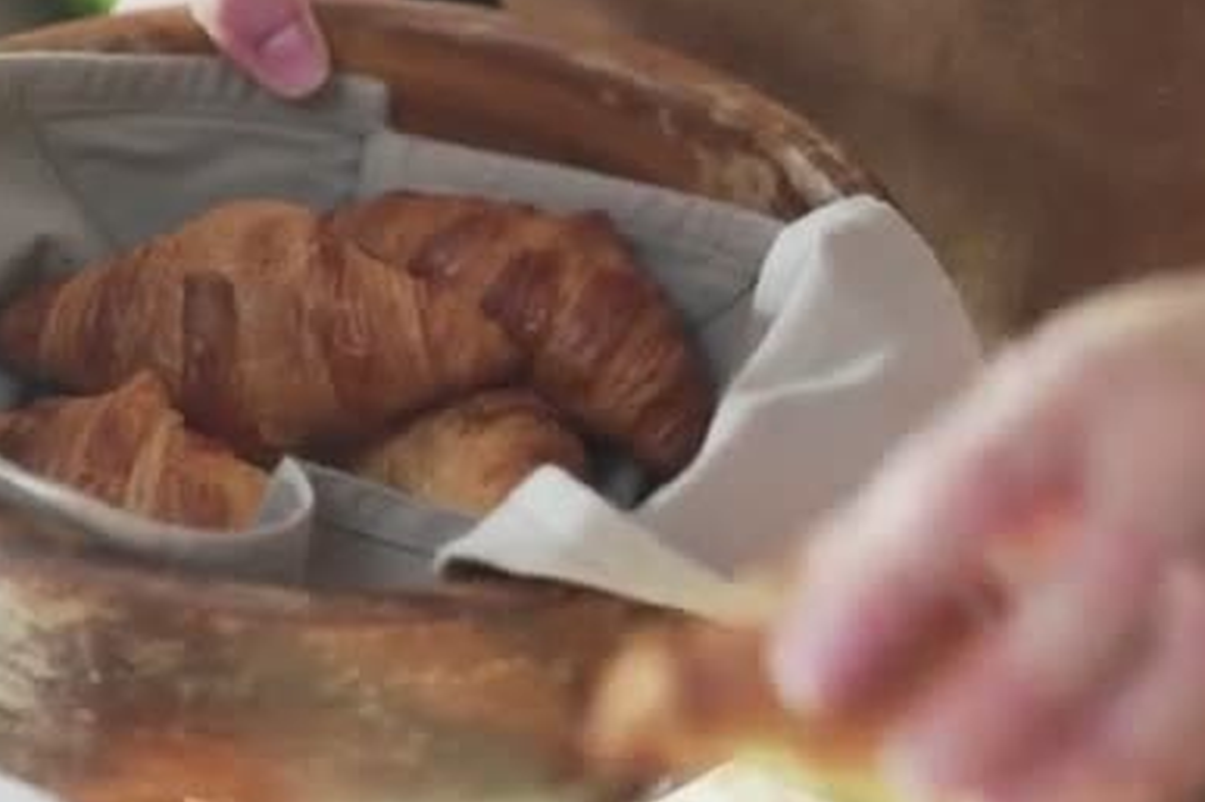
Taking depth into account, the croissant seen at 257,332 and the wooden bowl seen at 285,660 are 0.156 metres apart.
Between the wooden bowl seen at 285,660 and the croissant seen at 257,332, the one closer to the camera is the wooden bowl.
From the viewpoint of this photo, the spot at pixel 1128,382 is 0.718 metres away.
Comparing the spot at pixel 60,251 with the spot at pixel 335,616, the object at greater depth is the spot at pixel 60,251.
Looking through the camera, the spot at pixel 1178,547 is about 0.706 metres away.
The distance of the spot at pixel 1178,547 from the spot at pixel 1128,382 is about 0.031 metres.
